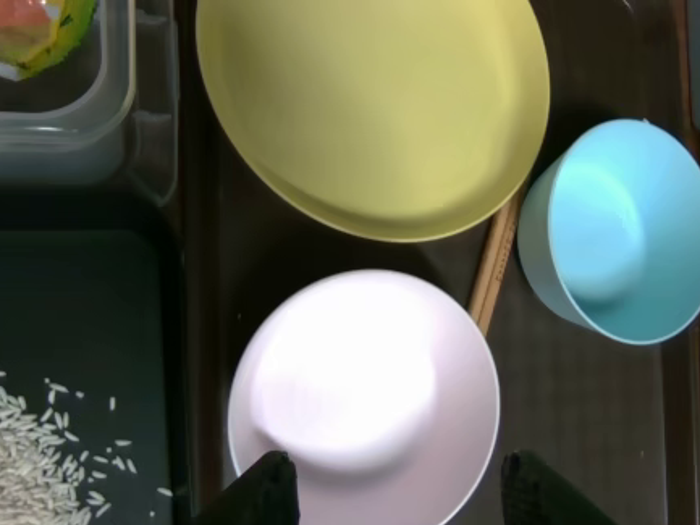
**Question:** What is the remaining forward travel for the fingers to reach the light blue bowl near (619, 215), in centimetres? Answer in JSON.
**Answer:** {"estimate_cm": 24.5}

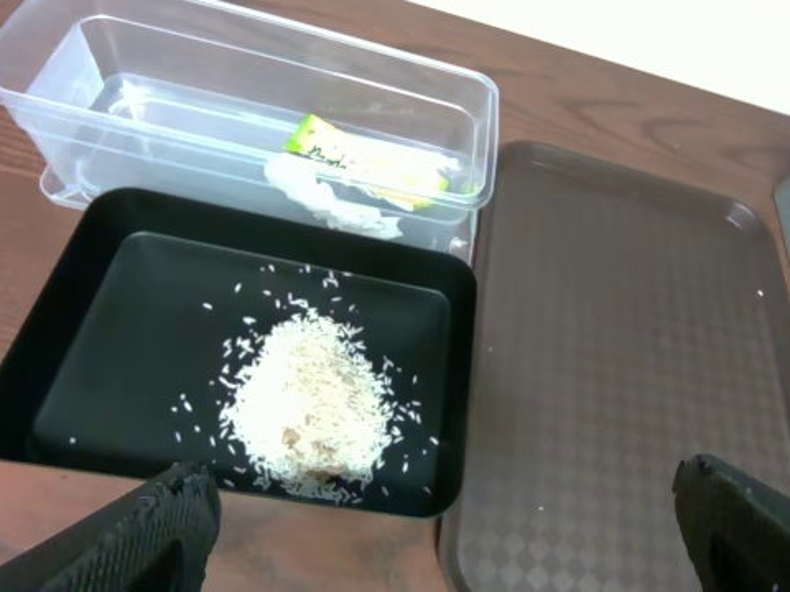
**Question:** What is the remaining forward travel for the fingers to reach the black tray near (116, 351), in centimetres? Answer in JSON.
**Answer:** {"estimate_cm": 22.7}

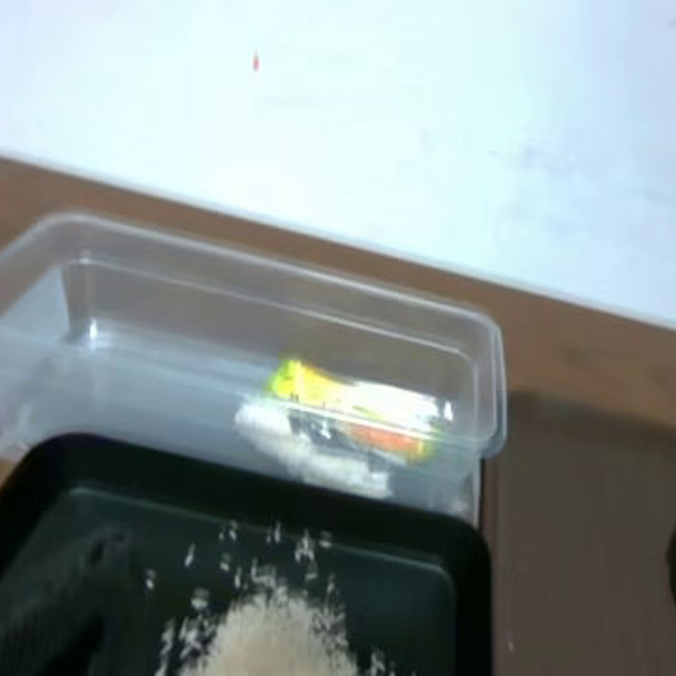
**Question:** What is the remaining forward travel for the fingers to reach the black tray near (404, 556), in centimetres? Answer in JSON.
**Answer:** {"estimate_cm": 21.2}

